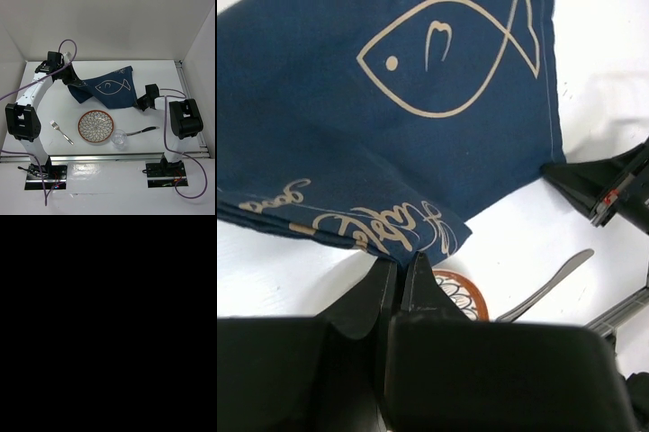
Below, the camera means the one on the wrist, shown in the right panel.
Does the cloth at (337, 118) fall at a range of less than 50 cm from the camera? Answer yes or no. Yes
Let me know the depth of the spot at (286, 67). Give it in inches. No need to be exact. Approximately 10 in
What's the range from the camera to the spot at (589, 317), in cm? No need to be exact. Approximately 65 cm
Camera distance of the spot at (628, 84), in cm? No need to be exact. Approximately 55 cm
